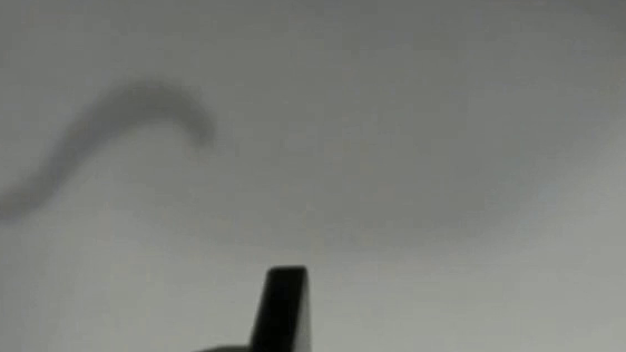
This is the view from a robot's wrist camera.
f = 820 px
Prompt: In three-dimensional space, how far apart are the spot at (169, 7) and the spot at (257, 224)?
Response: 8.8 inches

Prompt: does the camera sit more than 10 inches from the spot at (162, 88)
Response: yes

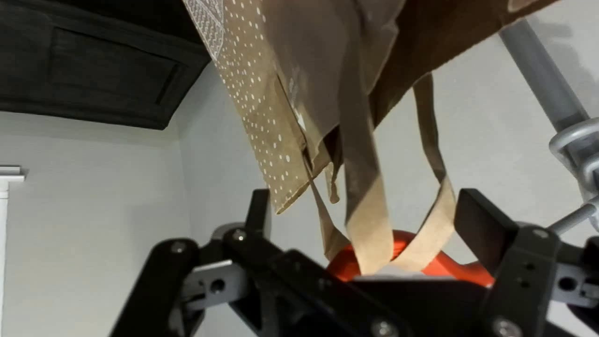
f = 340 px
Prompt: In three-dimensional space, how far apart are the spot at (240, 147) and the spot at (152, 203)?
Response: 18.1 inches

Prompt: does the camera sit more than 38 inches from the spot at (537, 27)
Response: no

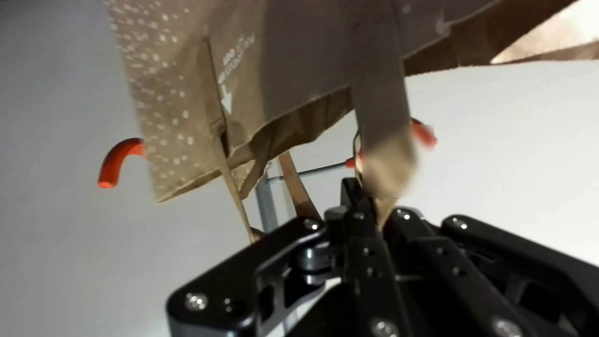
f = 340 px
Prompt: In three-dimensional space, how far apart are the spot at (105, 95) and the spot at (35, 249)?
Response: 19.4 inches

Prompt: does the camera sit more than 3.1 inches from the spot at (496, 245)
Response: yes

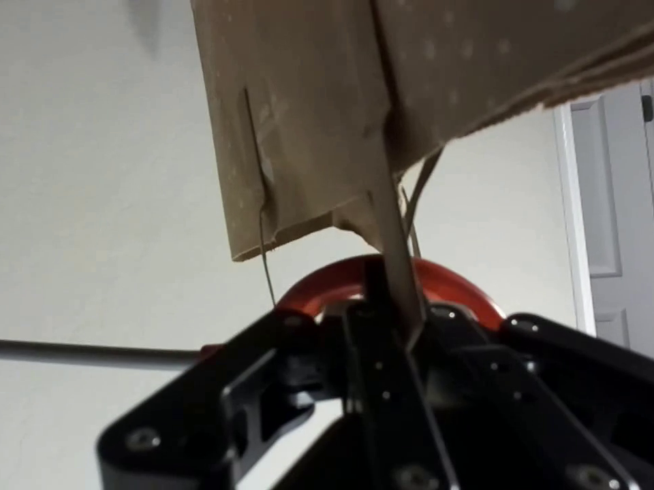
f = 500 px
Prompt: In three-dimensional space, how far apart are the spot at (255, 288) and the spot at (468, 384)?
Response: 18.9 inches

Prompt: does the camera sit more than 45 inches from the spot at (181, 165)
Response: no

